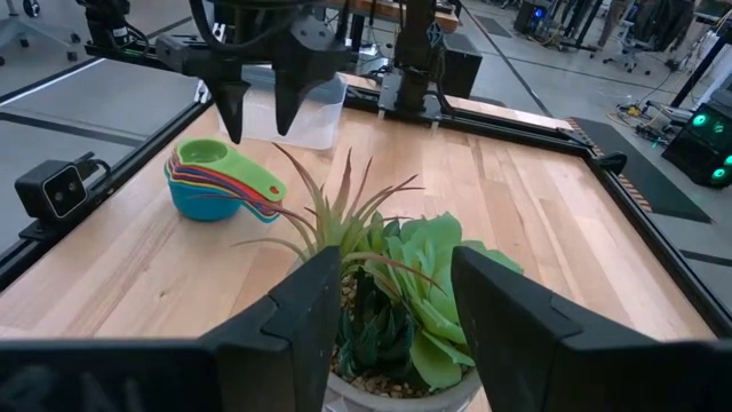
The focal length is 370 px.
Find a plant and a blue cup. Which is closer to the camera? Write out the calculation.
Plant: pixel (418, 246), depth ≈ 20.2 cm
Blue cup: pixel (207, 210), depth ≈ 40.2 cm
Depths: 20.2 < 40.2
Closer to the camera: plant
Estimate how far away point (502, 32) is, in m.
5.62
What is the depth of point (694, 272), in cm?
47.4
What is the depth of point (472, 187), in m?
0.58
